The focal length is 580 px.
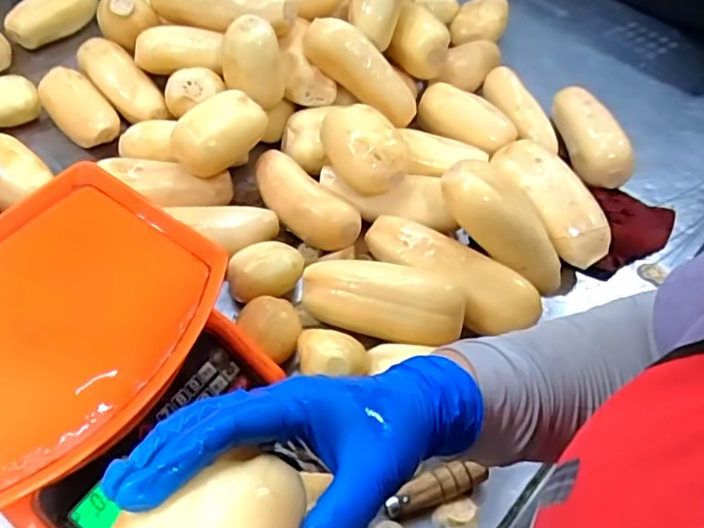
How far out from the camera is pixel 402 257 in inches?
24.48

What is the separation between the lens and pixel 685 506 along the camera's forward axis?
0.683 feet

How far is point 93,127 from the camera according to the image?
0.68m

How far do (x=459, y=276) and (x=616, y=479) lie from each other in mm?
362

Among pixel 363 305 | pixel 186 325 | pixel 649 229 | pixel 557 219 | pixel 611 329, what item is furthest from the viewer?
pixel 649 229

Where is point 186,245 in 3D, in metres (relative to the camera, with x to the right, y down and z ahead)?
(-0.148, -0.017, 0.506)

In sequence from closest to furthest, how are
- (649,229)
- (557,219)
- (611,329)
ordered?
(611,329) → (557,219) → (649,229)

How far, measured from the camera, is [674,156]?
855mm

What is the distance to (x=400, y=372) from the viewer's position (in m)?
0.32

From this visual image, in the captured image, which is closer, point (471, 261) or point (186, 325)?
point (186, 325)

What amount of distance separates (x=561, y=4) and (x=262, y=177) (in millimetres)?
727

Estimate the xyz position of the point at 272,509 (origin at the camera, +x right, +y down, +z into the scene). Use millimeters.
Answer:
(-34, 105, 244)

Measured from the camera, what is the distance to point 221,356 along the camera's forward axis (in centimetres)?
50.2

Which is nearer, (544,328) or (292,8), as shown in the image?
(544,328)

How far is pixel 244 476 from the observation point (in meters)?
0.25

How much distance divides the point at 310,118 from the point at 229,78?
10.8 cm

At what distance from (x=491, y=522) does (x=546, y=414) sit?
23.4cm

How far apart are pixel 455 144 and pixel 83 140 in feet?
1.53

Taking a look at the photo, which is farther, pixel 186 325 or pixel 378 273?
pixel 378 273

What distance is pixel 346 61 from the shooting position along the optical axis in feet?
2.27

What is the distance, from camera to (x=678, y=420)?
0.772 feet

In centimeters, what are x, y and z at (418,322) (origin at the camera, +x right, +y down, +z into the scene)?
(6.3, 5.6, 55.4)

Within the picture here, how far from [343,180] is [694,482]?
0.49m
